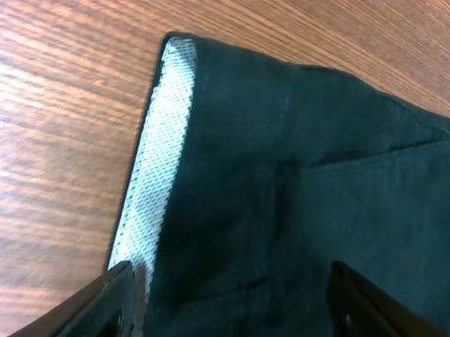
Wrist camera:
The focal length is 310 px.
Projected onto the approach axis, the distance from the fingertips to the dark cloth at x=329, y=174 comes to 62 mm.
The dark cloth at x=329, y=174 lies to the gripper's right.
